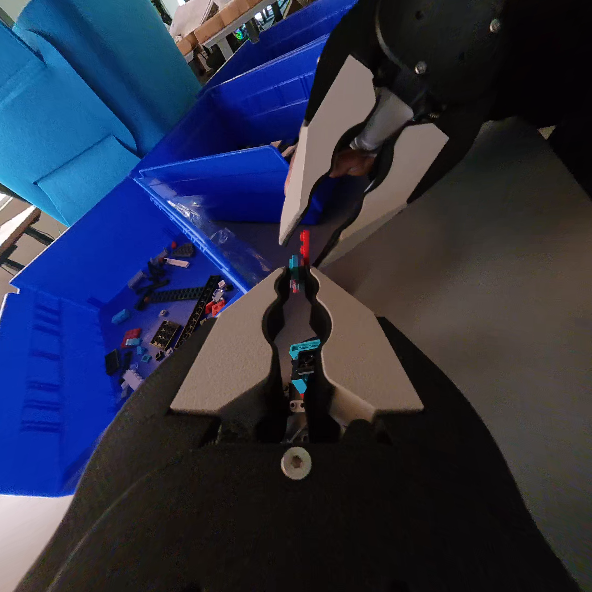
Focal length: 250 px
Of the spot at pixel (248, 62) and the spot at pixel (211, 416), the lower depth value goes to the spot at pixel (211, 416).
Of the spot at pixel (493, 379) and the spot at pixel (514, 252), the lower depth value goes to the spot at pixel (493, 379).
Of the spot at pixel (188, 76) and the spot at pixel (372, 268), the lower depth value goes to the spot at pixel (372, 268).
